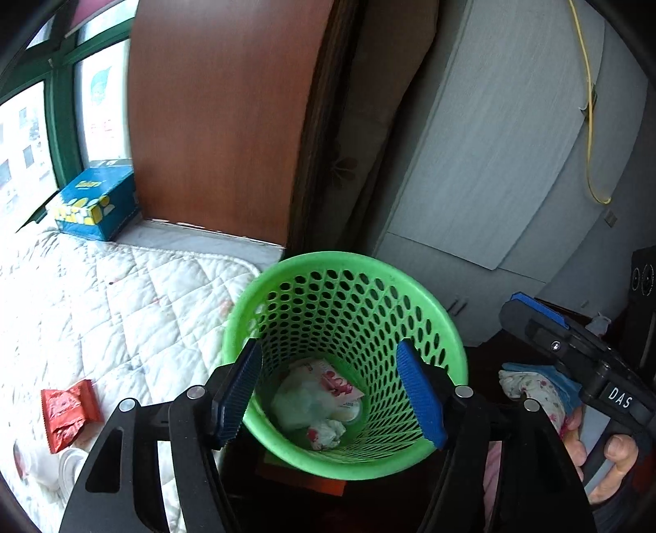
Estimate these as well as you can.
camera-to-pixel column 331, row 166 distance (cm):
60.8
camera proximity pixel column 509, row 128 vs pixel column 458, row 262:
pixel column 509, row 128
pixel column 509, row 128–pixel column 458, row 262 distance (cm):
40.6
